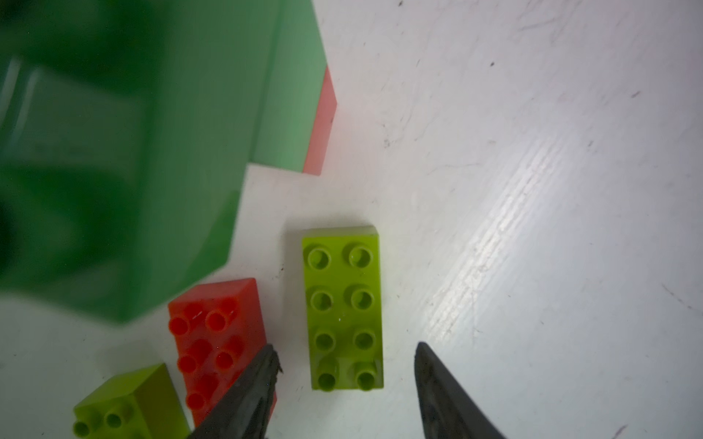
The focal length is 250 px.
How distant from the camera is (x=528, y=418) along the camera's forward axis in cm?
12.5

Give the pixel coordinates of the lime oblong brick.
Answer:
[343, 308]

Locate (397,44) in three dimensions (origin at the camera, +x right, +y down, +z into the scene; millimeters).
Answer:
(21, -69, 107)

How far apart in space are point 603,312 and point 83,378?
268mm

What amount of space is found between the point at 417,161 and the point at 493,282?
65 millimetres

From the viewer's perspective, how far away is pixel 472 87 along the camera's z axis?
0.354 feet

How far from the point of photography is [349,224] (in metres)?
0.117

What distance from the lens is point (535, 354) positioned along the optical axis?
0.121 m

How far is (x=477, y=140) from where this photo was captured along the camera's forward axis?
4.35 inches

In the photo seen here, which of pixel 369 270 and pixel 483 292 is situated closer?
pixel 369 270

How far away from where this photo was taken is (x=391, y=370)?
0.410 feet

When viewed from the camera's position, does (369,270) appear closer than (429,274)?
Yes

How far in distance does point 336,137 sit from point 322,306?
0.069 m

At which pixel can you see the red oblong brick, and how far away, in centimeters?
(216,334), 10.8 centimeters

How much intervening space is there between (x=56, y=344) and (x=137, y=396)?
6.2 cm

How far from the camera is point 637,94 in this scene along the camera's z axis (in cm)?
10.6

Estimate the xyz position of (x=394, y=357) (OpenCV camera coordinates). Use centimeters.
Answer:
(2.3, 6.7, 12.4)

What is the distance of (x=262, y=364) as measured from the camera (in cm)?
8.3
